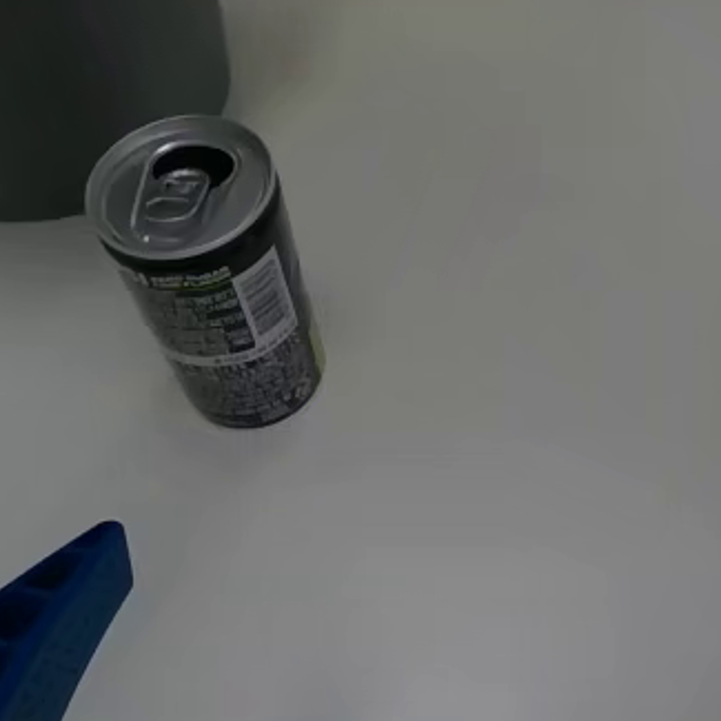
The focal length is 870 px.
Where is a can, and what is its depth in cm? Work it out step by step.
Location: (202, 234)
Endpoints: (142, 311), (288, 231)
Span in the image = √((288 - 142)² + (311 - 231)²) = 166 px
True span ≈ 4.8 cm
Distance from the camera = focal length · true span / span in the image = 870 · 4.8 / 166 = 25.2 cm
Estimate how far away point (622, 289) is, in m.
0.35
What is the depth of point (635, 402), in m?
0.32
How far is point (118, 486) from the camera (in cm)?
30.2
